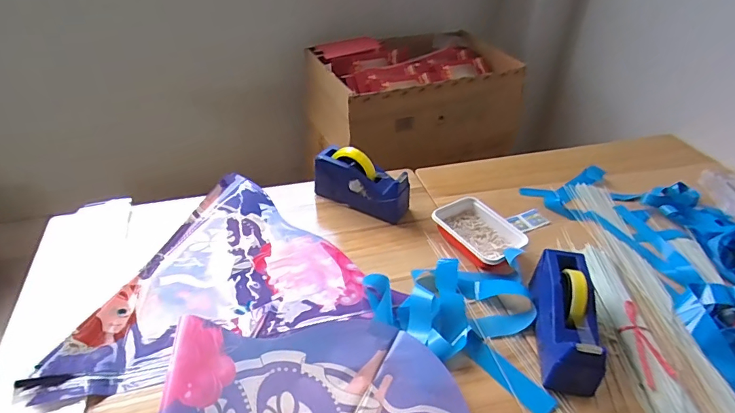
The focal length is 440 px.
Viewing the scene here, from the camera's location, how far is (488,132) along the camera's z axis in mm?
1394

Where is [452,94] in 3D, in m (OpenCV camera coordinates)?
(0.252, -0.335, 1.325)

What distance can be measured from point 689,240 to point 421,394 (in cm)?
68.1

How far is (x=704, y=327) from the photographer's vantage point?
711 millimetres

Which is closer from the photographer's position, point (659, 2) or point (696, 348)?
point (696, 348)

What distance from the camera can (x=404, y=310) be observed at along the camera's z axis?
0.715m

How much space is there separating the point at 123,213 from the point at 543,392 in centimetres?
83.3

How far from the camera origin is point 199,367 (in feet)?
2.049

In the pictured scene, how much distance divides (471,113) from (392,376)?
939mm

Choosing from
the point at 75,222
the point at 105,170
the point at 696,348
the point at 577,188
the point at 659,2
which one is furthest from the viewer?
the point at 105,170

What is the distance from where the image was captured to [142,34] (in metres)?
1.479

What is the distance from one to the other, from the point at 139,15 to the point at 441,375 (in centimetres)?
146.4

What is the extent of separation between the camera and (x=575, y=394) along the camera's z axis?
2.064 ft

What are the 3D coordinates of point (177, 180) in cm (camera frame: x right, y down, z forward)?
(-71.8, -9.9, 167.8)

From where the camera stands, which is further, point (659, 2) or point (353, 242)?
point (659, 2)

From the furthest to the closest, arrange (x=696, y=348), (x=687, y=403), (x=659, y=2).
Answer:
(x=659, y=2), (x=696, y=348), (x=687, y=403)

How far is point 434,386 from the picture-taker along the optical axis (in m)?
0.622

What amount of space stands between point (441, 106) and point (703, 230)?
0.725 m

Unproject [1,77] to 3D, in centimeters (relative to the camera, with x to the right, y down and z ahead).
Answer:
(-109.7, -38.7, 132.8)

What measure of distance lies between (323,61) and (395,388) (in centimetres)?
105.7

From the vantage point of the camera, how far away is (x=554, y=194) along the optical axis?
1030 millimetres

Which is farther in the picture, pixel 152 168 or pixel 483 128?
pixel 152 168

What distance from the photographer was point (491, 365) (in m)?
0.669
